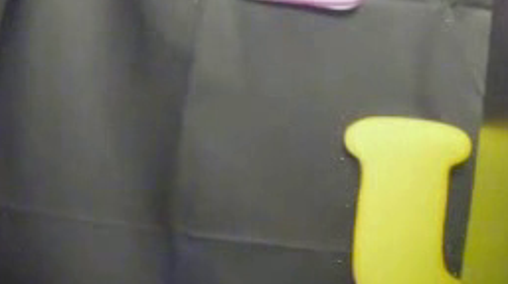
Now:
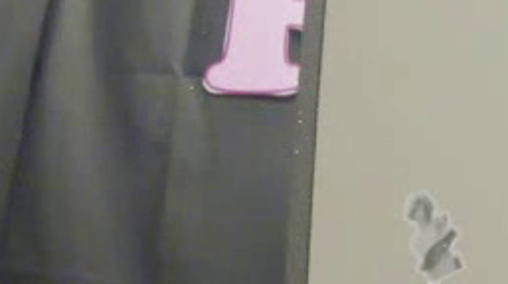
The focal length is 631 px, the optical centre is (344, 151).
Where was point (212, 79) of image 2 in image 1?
out of view
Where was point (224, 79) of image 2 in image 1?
out of view
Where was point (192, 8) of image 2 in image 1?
out of view
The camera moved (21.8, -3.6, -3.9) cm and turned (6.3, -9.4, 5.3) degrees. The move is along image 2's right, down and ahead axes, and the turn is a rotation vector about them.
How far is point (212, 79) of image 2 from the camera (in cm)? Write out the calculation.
Same point in image 1: out of view, so can't triangulate
Depth by eye ≈ 97.6 cm
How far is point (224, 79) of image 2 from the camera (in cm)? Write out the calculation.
Same point in image 1: out of view, so can't triangulate
Depth by eye ≈ 97.3 cm
